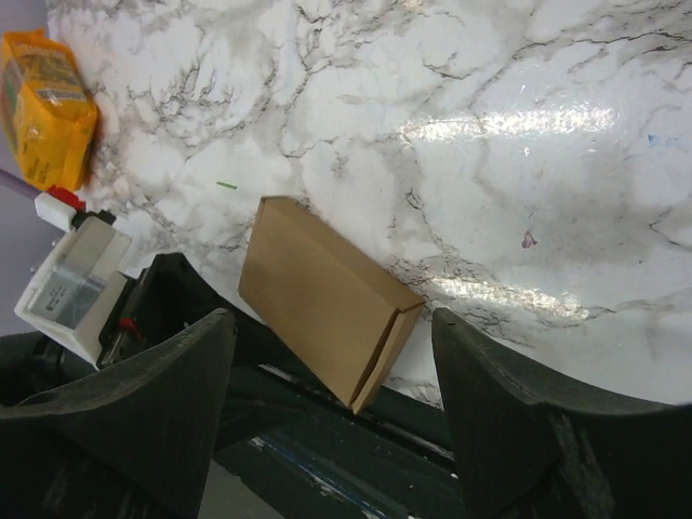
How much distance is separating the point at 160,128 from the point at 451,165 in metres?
0.33

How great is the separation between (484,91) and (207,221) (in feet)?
0.90

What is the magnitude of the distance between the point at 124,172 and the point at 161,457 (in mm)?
487

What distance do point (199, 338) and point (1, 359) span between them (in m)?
0.21

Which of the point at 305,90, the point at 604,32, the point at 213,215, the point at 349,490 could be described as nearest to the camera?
the point at 604,32

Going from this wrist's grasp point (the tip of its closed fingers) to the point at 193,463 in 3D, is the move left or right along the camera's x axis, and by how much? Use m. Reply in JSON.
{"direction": "left", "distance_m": 0.034}

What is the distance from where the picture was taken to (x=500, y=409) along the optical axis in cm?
8.1

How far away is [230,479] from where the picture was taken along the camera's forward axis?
424 mm

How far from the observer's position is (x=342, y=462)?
0.32 m

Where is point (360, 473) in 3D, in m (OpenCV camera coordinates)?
(0.008, 0.153, 0.306)

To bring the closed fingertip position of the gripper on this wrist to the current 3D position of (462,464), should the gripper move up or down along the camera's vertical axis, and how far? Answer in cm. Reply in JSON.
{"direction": "down", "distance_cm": 3.2}

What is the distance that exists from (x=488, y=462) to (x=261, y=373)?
1.025 feet

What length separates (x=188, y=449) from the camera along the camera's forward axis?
104mm

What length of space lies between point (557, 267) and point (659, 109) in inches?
2.98

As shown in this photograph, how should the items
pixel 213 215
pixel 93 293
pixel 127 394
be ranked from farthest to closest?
pixel 213 215 → pixel 93 293 → pixel 127 394

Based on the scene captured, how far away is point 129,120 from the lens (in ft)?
1.54

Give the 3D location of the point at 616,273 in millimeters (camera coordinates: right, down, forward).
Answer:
(118, 5, 185)

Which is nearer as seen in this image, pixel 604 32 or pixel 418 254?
pixel 604 32

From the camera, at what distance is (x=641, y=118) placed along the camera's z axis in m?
0.17

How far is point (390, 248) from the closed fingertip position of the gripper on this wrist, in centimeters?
12.1

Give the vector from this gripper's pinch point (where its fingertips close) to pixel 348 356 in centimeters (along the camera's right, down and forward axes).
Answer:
(0.6, 3.8, 11.0)

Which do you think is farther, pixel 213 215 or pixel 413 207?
pixel 213 215

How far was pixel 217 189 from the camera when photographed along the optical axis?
1.232 ft

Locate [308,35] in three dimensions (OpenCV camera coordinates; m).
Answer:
(-0.027, -0.152, 0.282)

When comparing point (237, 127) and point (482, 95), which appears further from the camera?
point (237, 127)

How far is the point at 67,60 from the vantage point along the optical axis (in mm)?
540

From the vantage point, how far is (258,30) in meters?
0.31
